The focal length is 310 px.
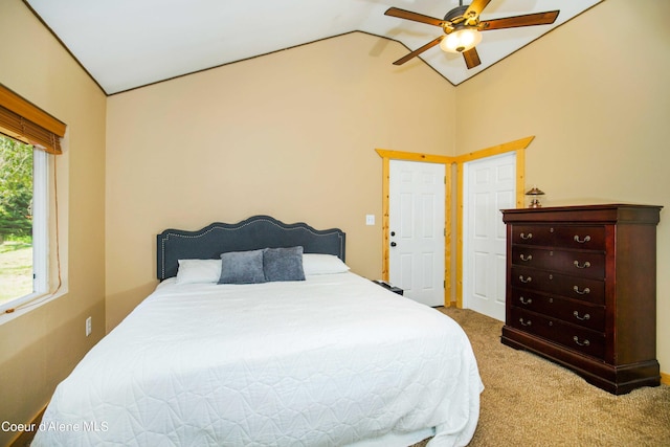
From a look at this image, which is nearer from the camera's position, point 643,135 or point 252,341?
point 252,341

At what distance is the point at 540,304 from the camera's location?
2.56 metres

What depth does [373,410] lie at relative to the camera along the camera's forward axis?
143 cm

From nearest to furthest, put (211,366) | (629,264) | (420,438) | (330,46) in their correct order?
(211,366) → (420,438) → (629,264) → (330,46)

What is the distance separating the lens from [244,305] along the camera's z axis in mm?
1895

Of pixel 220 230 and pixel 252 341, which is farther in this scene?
pixel 220 230

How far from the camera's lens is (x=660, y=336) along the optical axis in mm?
2184

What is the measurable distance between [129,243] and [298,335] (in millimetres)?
2295

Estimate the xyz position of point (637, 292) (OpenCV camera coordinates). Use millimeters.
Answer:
(2103, 481, 2135)

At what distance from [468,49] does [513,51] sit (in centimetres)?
148

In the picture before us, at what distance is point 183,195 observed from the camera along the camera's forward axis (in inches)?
117

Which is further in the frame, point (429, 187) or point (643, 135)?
point (429, 187)

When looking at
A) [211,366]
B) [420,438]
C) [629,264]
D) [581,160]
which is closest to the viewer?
[211,366]

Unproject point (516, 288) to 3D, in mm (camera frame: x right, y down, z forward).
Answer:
(1646, 588, 2777)

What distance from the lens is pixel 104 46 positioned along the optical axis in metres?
2.18

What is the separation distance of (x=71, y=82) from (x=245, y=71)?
148 cm

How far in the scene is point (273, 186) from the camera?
127 inches

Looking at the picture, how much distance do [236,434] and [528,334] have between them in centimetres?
251

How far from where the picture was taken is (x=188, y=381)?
1.19m

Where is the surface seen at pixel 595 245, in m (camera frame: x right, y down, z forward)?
(1.84, 0.16, 2.17)

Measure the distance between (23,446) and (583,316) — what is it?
351 cm

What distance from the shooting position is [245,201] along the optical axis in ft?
10.3

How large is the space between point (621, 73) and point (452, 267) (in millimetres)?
2481
